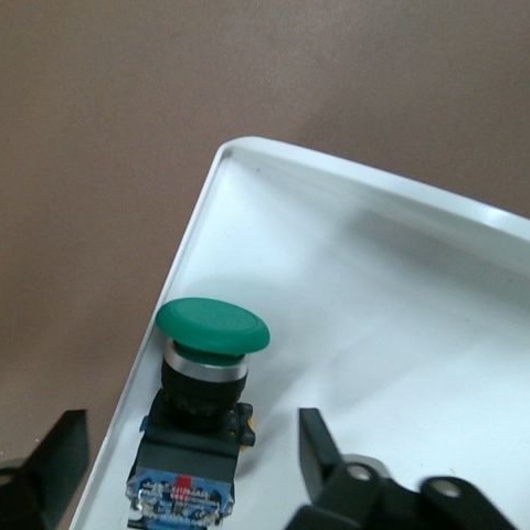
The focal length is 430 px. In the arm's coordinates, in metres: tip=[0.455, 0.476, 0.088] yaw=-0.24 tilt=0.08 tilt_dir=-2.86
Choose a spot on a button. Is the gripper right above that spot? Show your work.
Button: at (202, 411)
Spot straight below the gripper: (192, 422)
Error right in the picture ≈ 0.008 m
Error up in the picture ≈ 0.019 m
Picture right, in the arm's axes = (cos(yaw), sin(yaw)) = (cos(-0.24), sin(-0.24)) = (0.971, -0.238)
Picture up, in the arm's axes = (-sin(yaw), cos(yaw)) = (0.238, 0.971)
Move = error right × picture right + error up × picture up = 0.008 × (0.971, -0.238) + 0.019 × (0.238, 0.971) = (0.012, 0.017) m
Target = tip + move = (0.455, 0.476) + (0.012, 0.017) = (0.467, 0.493) m
Distance to move = √(0.012² + 0.017²) = 0.021 m
Lined up (within 0.02 m)? 0.021 ≥ 0.02, so no
